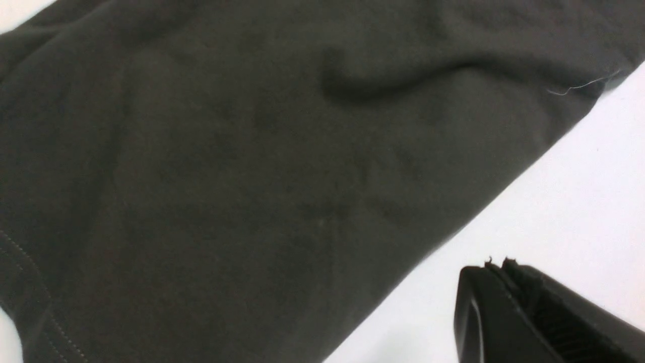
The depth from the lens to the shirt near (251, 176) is 247 millimeters.
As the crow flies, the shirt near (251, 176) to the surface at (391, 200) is 77 millimeters.
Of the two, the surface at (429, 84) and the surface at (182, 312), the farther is the surface at (429, 84).
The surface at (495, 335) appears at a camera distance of 88 millimeters.
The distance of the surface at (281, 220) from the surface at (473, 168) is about 110 millimeters.
